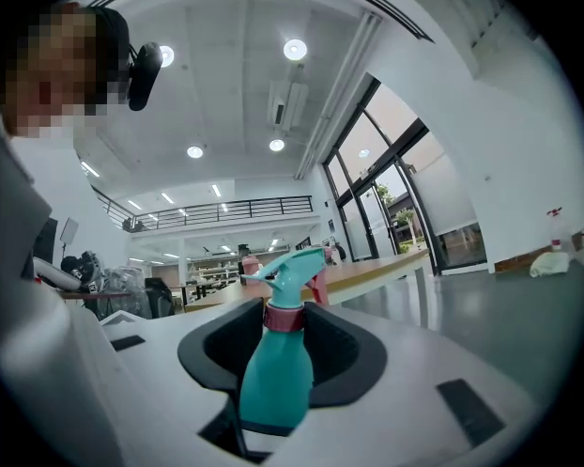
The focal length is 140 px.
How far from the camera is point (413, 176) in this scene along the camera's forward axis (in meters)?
2.05

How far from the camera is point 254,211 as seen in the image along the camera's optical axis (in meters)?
4.92

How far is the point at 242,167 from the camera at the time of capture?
4.76 metres

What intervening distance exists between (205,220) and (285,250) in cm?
357.2

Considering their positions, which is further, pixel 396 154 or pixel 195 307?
pixel 396 154

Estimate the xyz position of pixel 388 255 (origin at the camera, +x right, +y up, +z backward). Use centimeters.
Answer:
(220.0, -49.9, -290.3)

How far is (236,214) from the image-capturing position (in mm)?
4749

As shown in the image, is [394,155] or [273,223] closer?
[394,155]

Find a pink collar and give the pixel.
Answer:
(282,316)

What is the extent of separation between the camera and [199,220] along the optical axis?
445.8cm

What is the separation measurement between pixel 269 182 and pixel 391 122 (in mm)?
4392

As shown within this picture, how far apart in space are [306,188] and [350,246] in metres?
2.96

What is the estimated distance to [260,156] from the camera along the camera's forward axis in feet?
16.20

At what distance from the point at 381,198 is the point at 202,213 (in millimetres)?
5530

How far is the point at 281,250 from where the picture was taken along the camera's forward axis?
20.619 ft

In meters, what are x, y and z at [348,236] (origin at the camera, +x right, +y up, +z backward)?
(1.756, -0.091, -4.239)

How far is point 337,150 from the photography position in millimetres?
3938
